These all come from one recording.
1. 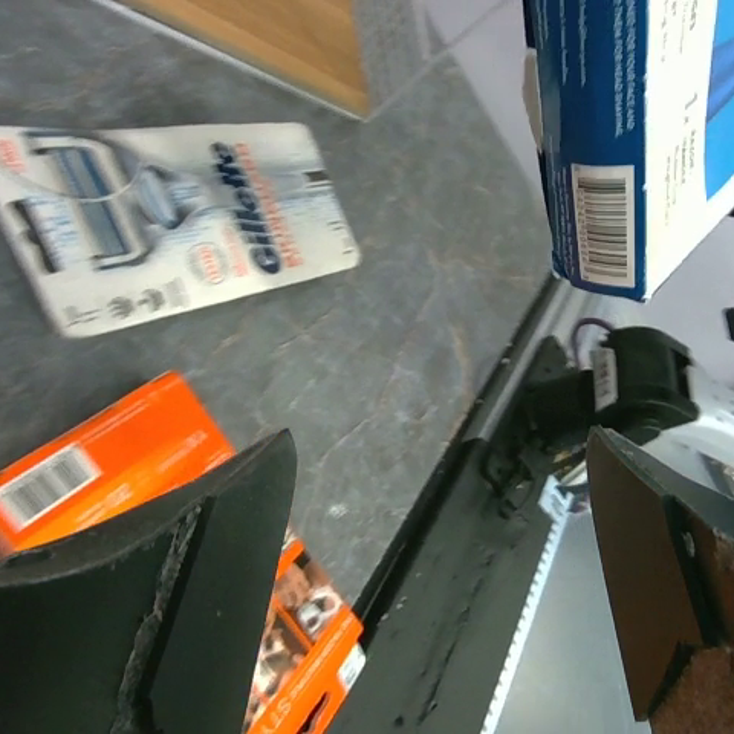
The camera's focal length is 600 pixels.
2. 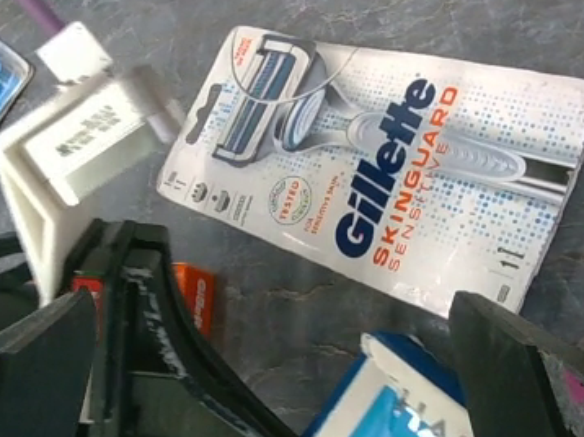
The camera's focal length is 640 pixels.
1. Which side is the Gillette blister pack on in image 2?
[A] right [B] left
A
